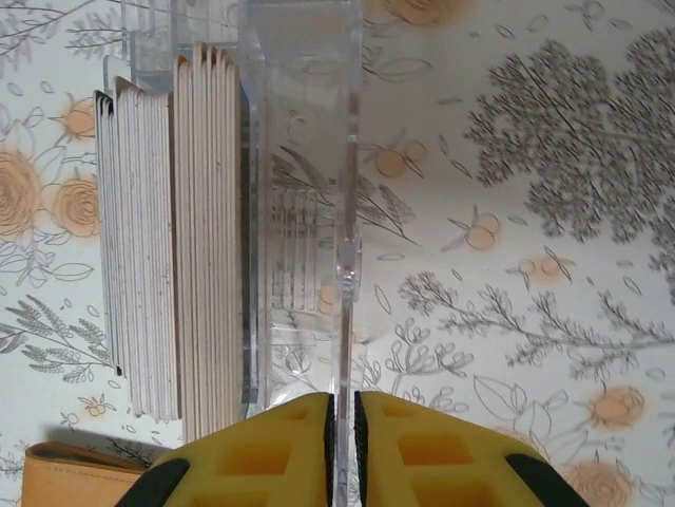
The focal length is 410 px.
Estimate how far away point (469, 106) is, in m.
0.16
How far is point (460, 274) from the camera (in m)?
0.17
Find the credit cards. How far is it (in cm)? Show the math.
Pixel: (169, 232)
Opposite edges: (168, 94), (172, 420)
Span in pixels = √((172 - 168)² + (420 - 94)²) = 326 px
Actual span ≈ 8.5 cm
Distance from the camera = focal length · actual span / span in pixels = 410 · 8.5 / 326 = 10.7 cm
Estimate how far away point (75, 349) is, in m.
0.20
